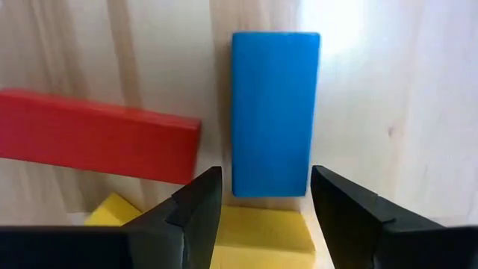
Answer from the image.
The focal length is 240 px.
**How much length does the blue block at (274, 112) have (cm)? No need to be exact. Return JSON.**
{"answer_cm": 6}

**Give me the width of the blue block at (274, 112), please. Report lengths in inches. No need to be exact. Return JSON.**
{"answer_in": 1}

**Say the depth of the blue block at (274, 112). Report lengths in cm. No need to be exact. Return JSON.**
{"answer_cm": 9}

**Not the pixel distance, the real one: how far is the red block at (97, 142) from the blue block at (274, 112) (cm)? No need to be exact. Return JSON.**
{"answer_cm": 8}

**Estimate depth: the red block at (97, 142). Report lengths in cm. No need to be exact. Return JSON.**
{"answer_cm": 10}

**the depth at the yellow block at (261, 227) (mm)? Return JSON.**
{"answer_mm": 116}

